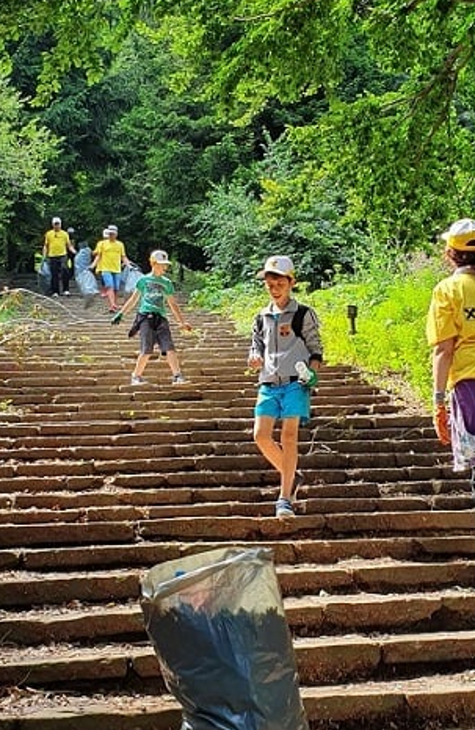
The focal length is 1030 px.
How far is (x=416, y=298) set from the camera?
14034 millimetres

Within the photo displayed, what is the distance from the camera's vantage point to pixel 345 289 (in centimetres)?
1749

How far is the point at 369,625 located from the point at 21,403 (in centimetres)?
625

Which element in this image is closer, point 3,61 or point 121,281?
point 3,61

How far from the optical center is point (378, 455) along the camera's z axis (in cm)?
843

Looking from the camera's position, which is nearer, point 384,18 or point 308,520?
point 308,520

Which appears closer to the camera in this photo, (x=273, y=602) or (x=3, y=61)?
(x=273, y=602)

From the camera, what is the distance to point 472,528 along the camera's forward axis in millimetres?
6746

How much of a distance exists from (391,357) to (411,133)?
117 inches

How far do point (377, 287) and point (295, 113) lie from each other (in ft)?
41.2

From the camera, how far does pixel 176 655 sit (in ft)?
11.6

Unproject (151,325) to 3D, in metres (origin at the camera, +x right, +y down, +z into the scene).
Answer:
(-0.90, -0.42, 10.72)

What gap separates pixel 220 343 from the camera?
49.7 ft

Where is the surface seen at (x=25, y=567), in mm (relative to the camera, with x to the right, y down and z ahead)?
(-1241, 1192, 6088)

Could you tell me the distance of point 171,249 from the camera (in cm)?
3046

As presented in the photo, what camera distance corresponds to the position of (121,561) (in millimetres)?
6114

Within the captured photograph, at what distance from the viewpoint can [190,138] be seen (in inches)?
1132

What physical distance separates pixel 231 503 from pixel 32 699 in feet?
8.76

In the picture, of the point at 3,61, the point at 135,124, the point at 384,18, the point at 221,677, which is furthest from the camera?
the point at 135,124

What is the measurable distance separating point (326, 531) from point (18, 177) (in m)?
18.5

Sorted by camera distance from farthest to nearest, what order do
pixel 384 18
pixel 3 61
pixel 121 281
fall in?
pixel 121 281
pixel 384 18
pixel 3 61

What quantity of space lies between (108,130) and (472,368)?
88.6 feet

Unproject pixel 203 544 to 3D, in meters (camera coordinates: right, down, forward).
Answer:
(-0.20, 1.06, 6.10)
